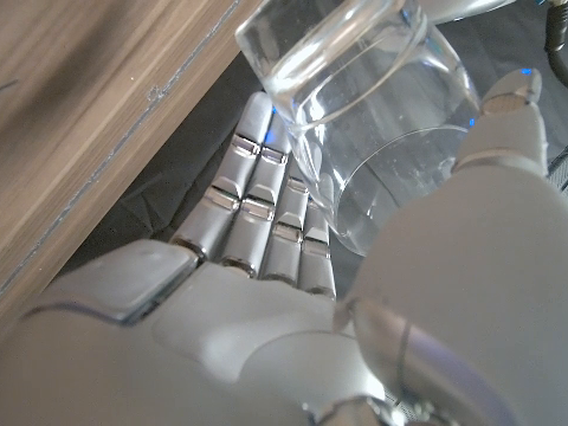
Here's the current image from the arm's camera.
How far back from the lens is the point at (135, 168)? 44.1 centimeters
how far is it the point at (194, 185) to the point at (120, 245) 17.8 centimeters
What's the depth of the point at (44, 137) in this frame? 15.6 centimeters
